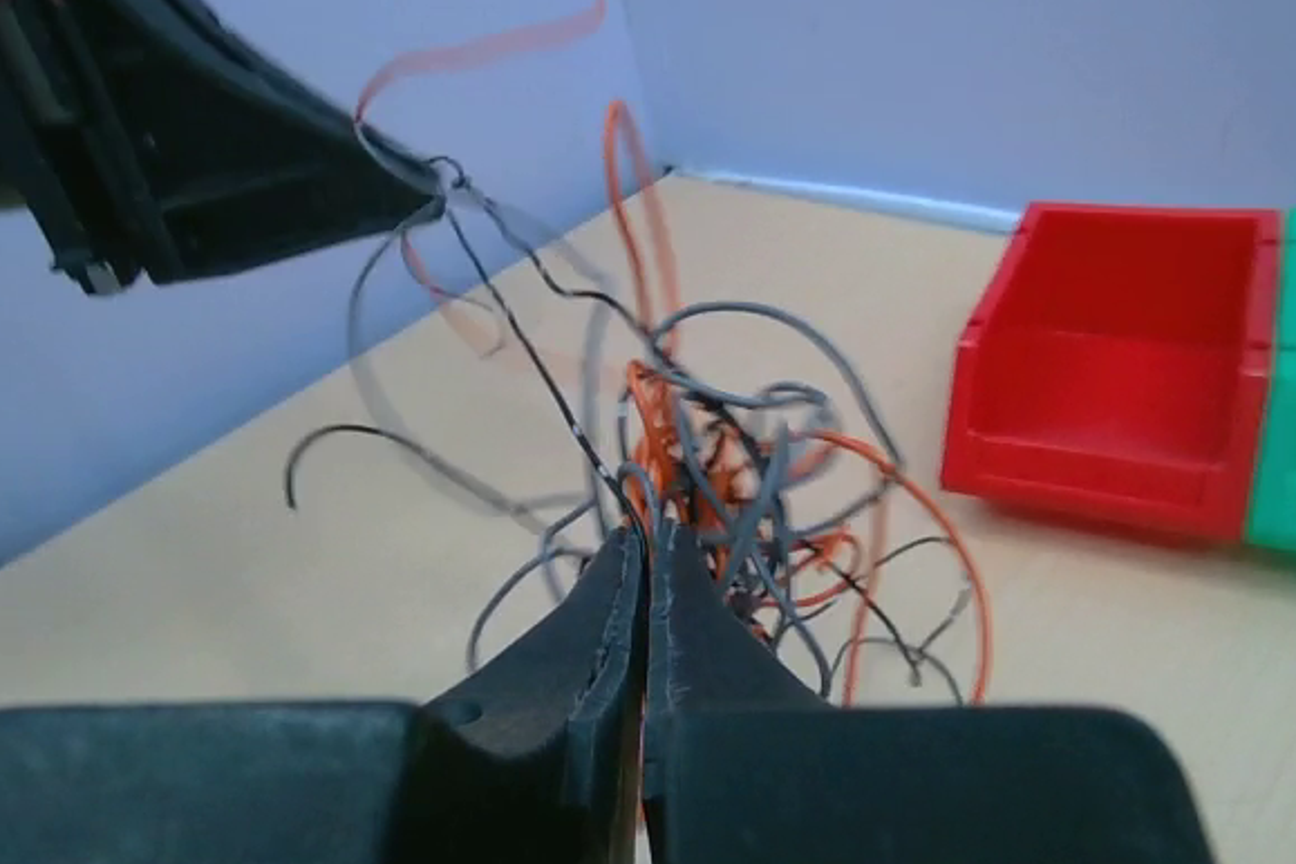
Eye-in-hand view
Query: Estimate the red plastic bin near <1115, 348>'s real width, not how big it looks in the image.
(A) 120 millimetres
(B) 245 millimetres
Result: (A)
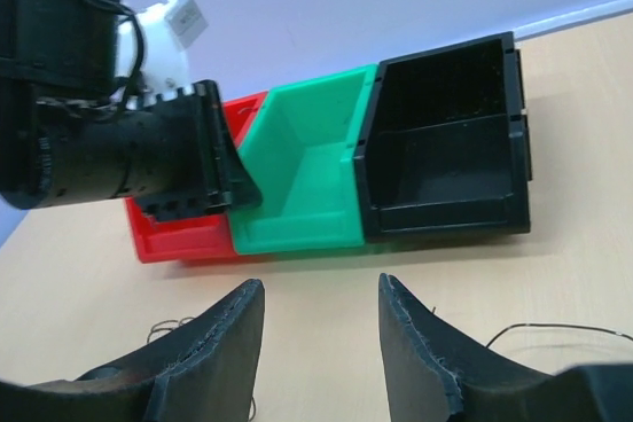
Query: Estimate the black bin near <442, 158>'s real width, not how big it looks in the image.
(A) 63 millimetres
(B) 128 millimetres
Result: (B)
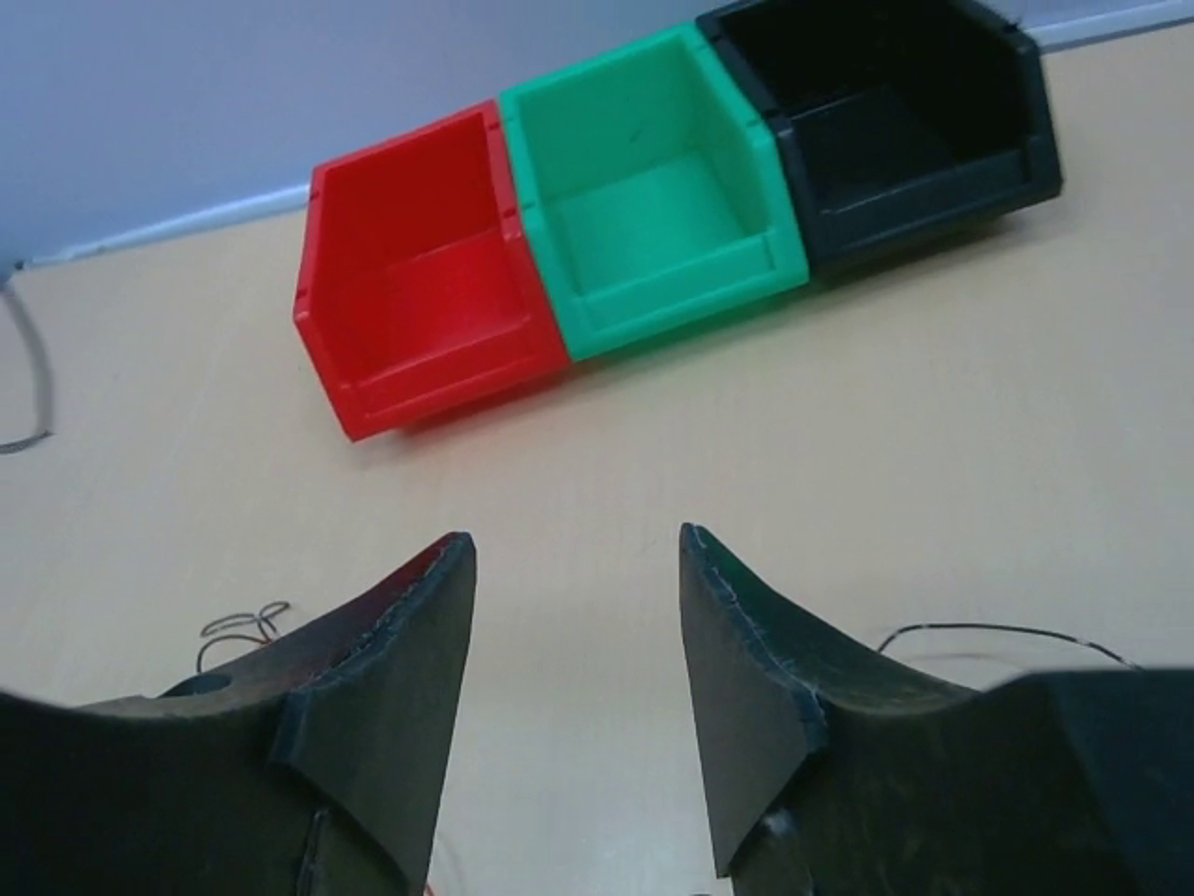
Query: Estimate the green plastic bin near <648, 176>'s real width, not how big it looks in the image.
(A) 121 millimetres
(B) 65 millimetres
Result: (A)
